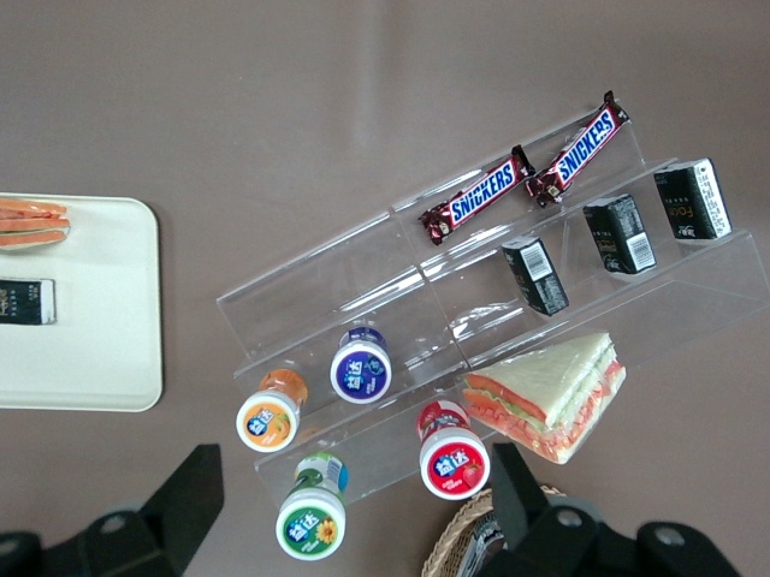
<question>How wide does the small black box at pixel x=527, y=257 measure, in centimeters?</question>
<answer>Approx. 3.9 cm</answer>
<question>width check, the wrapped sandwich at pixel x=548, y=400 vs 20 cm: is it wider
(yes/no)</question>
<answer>No</answer>
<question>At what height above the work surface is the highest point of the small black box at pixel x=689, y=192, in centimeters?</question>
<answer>Approx. 13.2 cm</answer>
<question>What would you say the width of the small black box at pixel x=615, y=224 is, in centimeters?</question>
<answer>Approx. 4.7 cm</answer>
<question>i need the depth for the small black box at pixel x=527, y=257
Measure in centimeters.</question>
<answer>Approx. 43.9 cm</answer>
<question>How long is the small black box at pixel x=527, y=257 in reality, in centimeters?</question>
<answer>Approx. 8.3 cm</answer>
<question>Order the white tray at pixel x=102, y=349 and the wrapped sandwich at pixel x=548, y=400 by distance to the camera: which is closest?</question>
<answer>The wrapped sandwich</answer>
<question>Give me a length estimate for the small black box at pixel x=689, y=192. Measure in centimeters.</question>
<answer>Approx. 7.7 cm</answer>
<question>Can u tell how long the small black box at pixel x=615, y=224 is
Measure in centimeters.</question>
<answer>Approx. 7.7 cm</answer>
